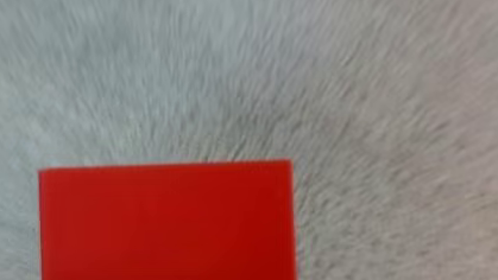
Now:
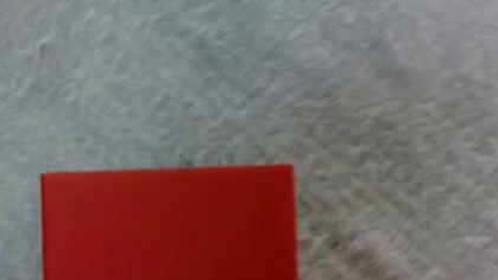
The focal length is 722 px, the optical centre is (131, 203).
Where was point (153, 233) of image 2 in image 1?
moved
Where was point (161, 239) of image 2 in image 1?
moved
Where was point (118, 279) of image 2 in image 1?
moved
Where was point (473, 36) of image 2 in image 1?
out of view
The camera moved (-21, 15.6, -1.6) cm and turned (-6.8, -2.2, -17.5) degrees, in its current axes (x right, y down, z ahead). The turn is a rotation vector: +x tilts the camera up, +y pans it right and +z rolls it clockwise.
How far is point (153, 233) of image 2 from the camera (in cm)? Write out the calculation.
Same point in image 1: it moved, so can't triangulate
Depth: about 11.8 cm
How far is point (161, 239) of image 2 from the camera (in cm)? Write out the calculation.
Same point in image 1: it moved, so can't triangulate
Depth: about 11.8 cm
